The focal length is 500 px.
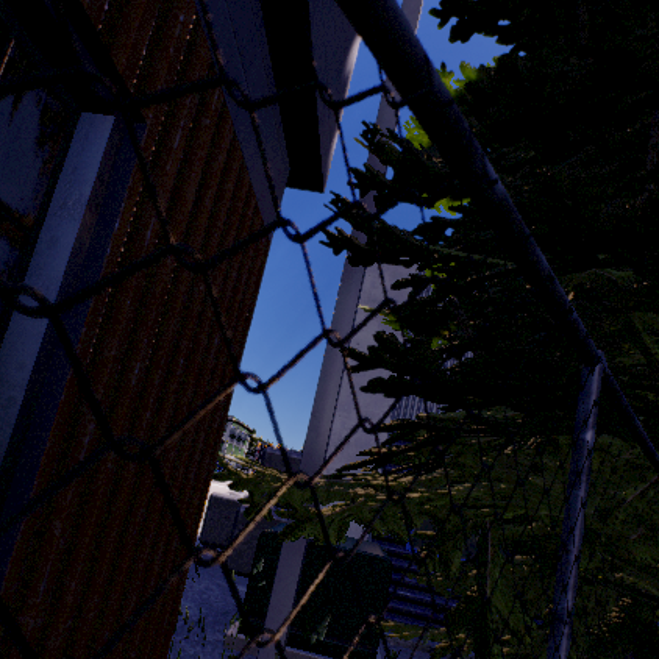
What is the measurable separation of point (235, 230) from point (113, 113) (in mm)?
954

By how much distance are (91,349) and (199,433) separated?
1.04m

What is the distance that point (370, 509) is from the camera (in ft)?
10.2

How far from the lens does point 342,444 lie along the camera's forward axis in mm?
390

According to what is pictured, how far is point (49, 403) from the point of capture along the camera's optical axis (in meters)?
1.17

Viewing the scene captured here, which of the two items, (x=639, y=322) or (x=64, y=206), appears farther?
(x=639, y=322)

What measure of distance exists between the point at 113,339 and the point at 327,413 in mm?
2647

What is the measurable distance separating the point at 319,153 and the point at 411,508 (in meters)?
2.25

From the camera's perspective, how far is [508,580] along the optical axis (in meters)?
2.89

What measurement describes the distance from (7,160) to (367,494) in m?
2.83

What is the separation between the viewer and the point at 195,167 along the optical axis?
1769mm

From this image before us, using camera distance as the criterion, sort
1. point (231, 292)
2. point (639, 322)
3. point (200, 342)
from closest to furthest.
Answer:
point (200, 342) → point (231, 292) → point (639, 322)

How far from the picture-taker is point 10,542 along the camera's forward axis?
1.07 metres

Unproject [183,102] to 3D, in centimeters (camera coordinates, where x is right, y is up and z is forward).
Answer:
(-45, 67, 161)

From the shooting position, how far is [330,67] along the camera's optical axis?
2775 millimetres

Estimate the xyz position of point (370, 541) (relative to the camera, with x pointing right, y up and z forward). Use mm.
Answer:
(509, -2682, 6004)

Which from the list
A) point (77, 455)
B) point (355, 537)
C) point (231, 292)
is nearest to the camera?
point (77, 455)

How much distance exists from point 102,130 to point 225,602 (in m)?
5.96

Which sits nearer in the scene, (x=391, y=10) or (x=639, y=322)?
(x=391, y=10)

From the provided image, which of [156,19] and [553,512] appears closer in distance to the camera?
[156,19]

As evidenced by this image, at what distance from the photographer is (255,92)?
2269 millimetres

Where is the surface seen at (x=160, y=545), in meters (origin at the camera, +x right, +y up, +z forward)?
(-0.71, -0.90, 1.95)

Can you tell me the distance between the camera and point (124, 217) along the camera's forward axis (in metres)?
1.36
